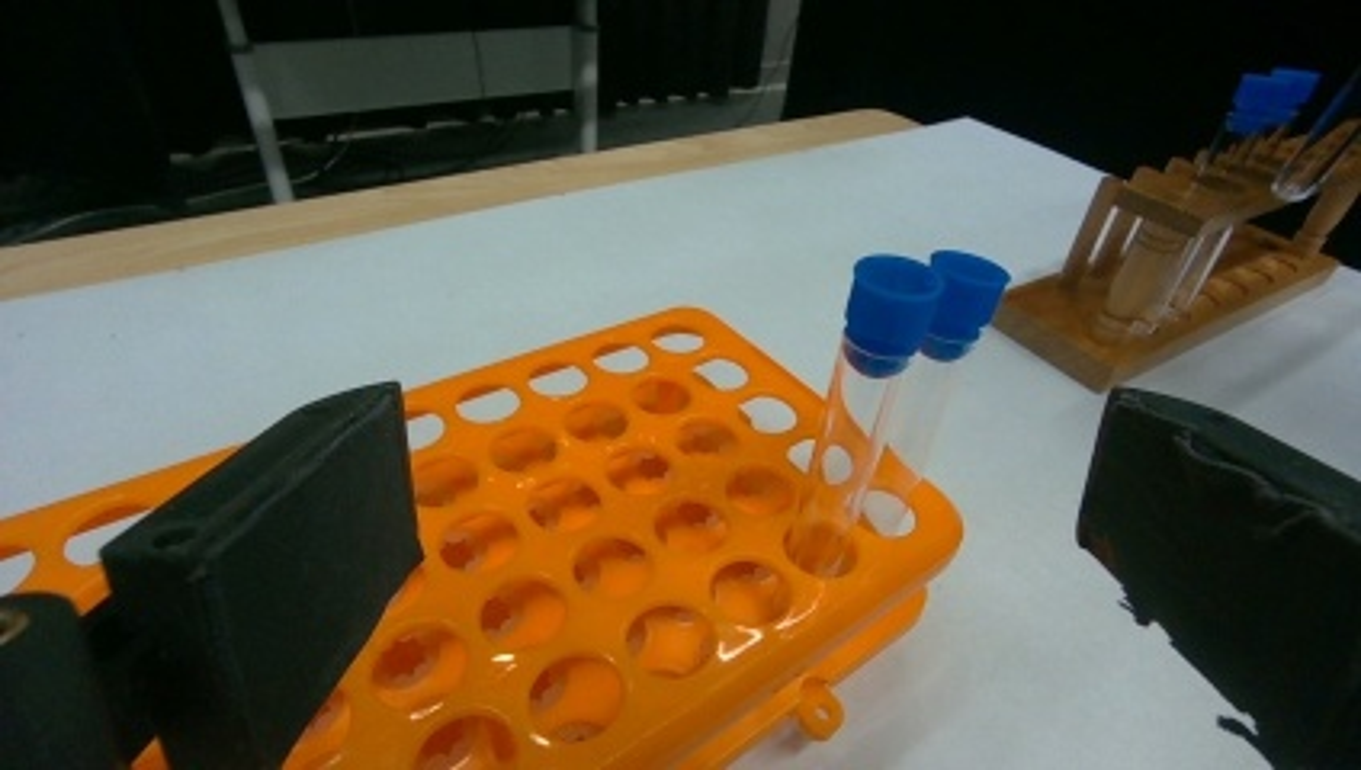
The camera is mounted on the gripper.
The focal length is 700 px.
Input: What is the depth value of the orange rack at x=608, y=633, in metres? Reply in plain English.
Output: Looking through the camera, the orange rack at x=608, y=633 is about 0.147 m away.
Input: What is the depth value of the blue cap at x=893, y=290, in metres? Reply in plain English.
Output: Looking through the camera, the blue cap at x=893, y=290 is about 0.126 m away.
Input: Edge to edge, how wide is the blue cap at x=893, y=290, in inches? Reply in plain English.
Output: The blue cap at x=893, y=290 is roughly 0.5 in across.
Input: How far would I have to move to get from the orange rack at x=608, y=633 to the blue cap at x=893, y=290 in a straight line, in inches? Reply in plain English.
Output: The orange rack at x=608, y=633 and the blue cap at x=893, y=290 sit about 3.6 in from each other.
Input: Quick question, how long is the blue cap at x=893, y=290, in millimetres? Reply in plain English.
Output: Measured along its longest side, the blue cap at x=893, y=290 is about 23 mm.
